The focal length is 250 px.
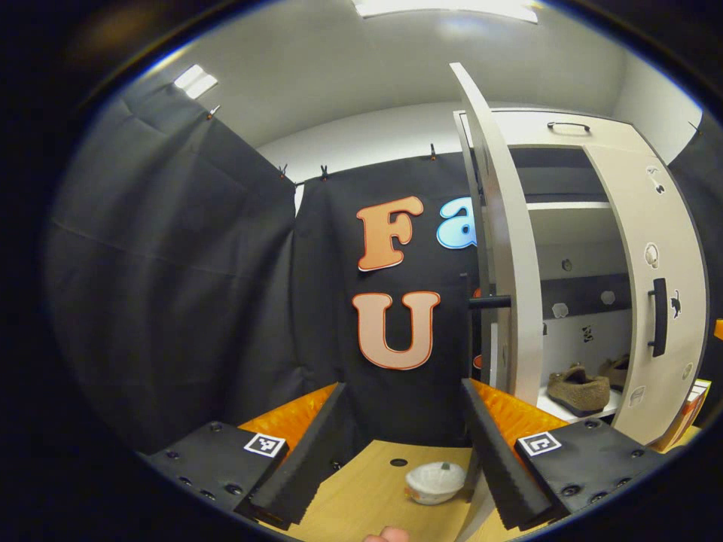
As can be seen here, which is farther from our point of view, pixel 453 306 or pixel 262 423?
pixel 453 306

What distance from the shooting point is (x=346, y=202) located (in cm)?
113.7

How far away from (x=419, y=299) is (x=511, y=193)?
0.802 m

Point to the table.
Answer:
(367, 497)

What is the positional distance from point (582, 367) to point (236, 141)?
4.358ft

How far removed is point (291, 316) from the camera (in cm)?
92.7

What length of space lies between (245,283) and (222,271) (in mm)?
113

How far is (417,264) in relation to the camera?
3.109ft

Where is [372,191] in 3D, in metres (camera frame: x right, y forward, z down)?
(0.042, 1.112, -0.436)

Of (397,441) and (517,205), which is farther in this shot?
(397,441)

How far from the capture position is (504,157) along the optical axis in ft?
0.502

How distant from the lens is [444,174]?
1005 mm

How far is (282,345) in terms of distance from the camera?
0.855 m

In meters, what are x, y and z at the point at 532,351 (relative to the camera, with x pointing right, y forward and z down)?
(0.107, 0.118, 0.059)

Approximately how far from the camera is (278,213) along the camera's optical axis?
1.019 meters

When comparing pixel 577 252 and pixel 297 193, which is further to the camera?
pixel 297 193

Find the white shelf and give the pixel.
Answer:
(555, 406)

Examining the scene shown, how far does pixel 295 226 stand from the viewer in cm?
109.9

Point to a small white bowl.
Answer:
(434,482)

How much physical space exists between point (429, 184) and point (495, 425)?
43.81 inches
